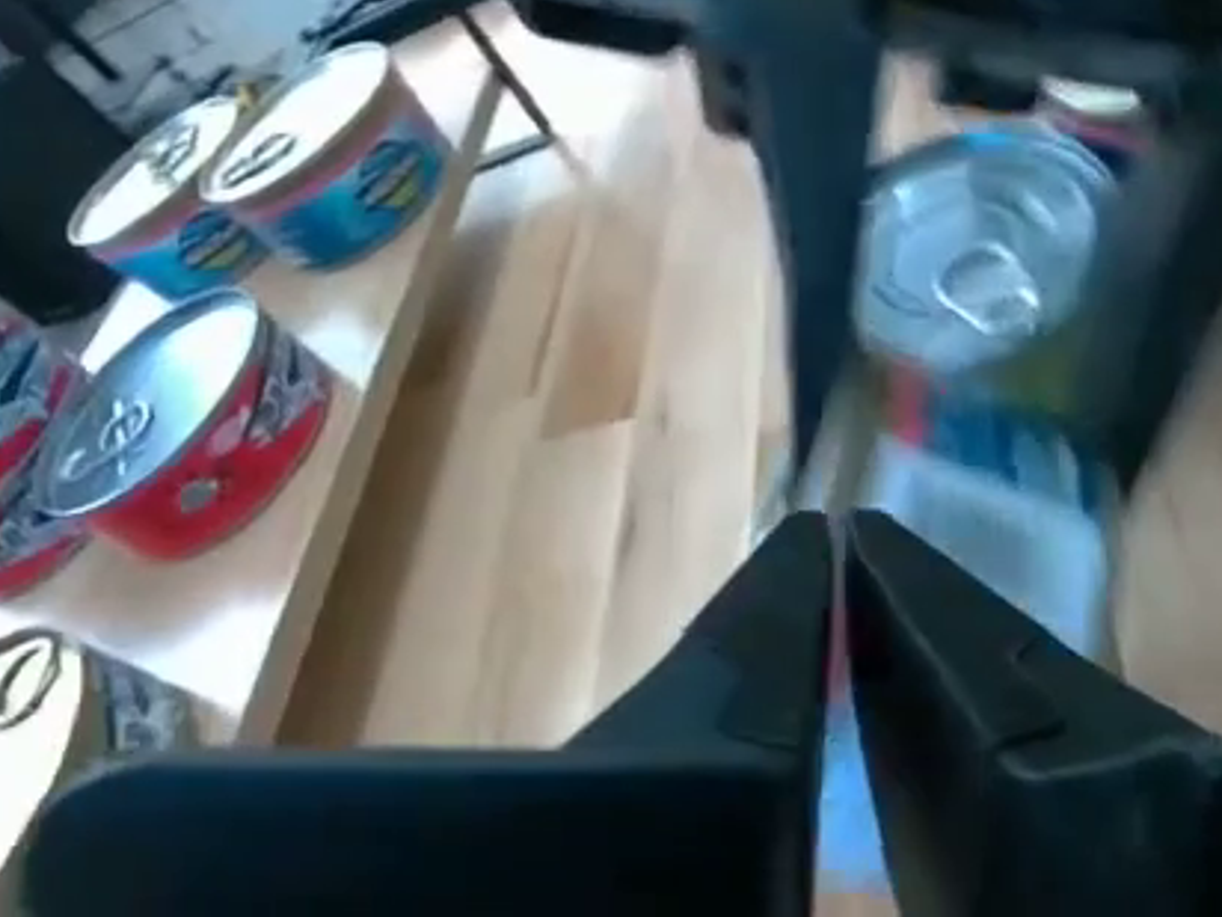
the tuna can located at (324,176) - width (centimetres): 7.6
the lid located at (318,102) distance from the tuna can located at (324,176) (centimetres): 4.1
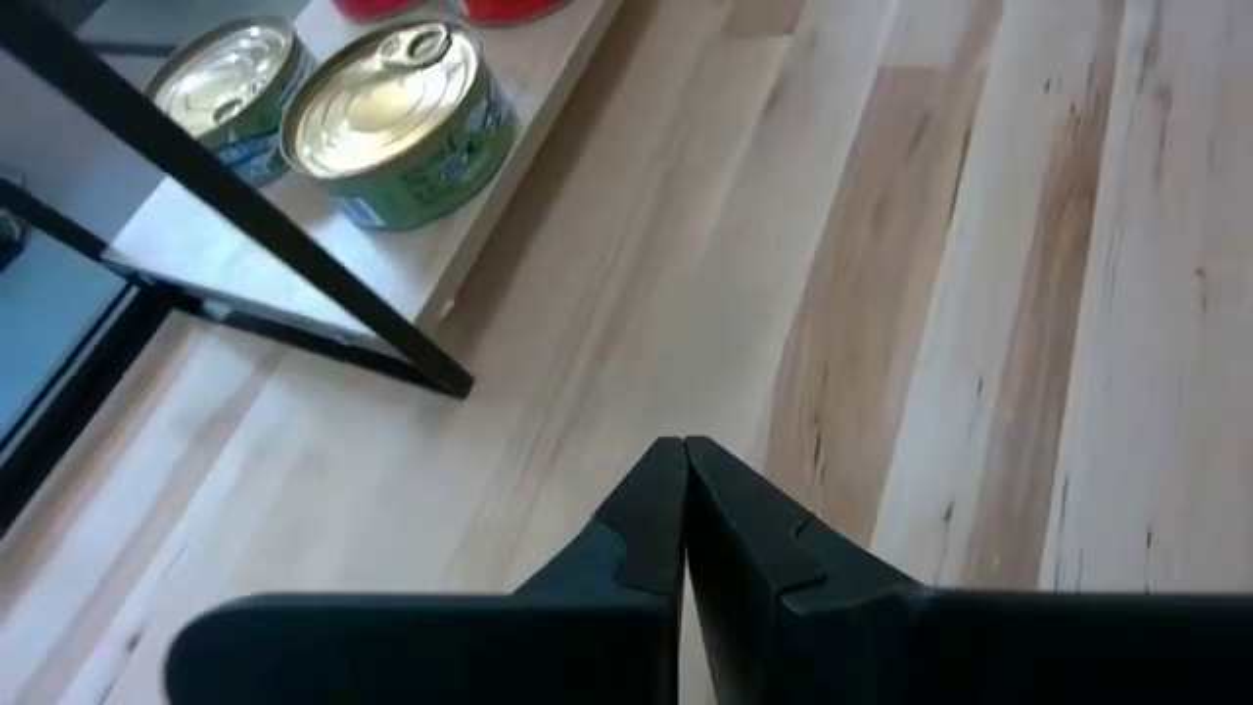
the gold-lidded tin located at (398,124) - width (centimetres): 7.4
